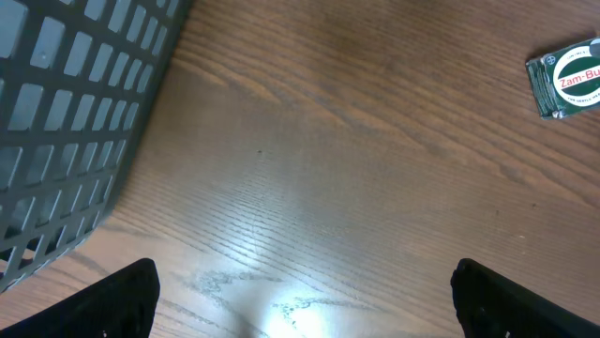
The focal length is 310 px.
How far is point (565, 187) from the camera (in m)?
0.317
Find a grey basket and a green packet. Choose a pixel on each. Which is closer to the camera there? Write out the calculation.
Grey basket: at (86, 48), depth ≈ 18.2 cm
Green packet: at (563, 71), depth ≈ 28.5 cm
Depths: 18.2 < 28.5
Closer to the camera: grey basket
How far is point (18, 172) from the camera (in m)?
0.169
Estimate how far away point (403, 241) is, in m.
0.329
